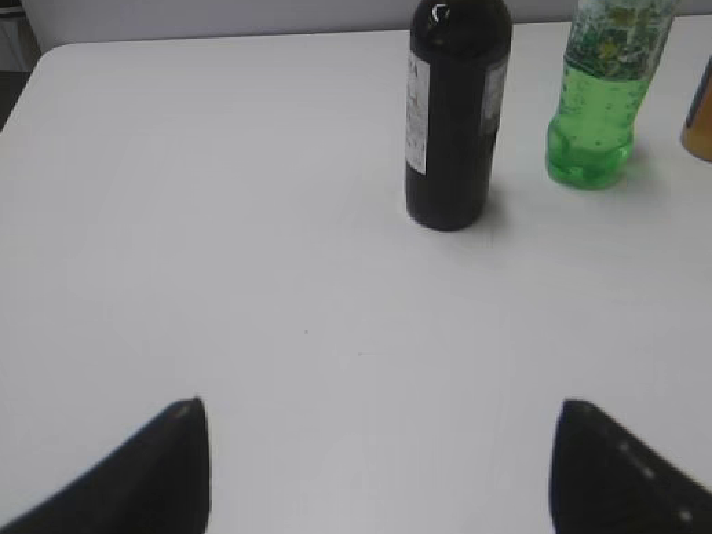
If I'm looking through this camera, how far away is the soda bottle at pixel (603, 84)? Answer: 0.438 metres
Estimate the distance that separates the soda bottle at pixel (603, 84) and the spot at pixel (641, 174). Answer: 0.100 metres
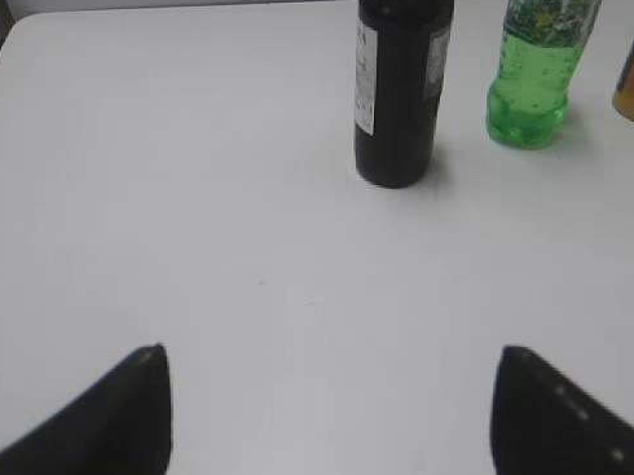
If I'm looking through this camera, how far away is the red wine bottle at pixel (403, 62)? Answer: 0.387 metres
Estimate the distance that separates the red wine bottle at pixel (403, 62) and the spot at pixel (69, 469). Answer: 0.346 metres
